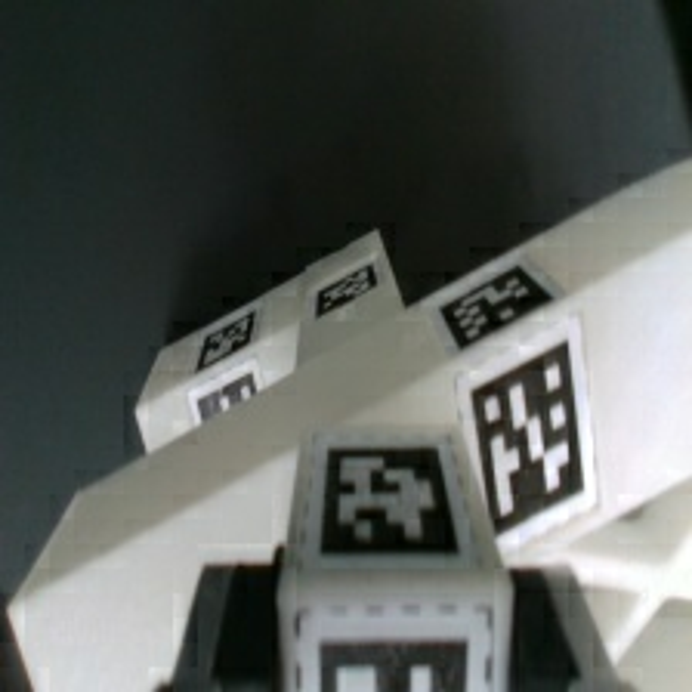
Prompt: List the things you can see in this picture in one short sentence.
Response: There are white block-like pieces, black-and-white square tags, dark gripper-like parts and a dark background.

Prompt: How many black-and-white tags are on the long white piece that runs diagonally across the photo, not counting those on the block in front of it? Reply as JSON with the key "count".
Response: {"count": 2}

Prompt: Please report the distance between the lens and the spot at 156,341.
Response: 19.7cm

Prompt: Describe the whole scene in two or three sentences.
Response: Several pale, block-like pieces with black-and-white square tags stuck on them lie against a dark background. A long white piece runs diagonally across the view, with smaller tagged pieces behind it. At the bottom, a tagged block sits in front of it with dark shapes on either side that look like gripper fingers.

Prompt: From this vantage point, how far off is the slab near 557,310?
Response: 9.9cm

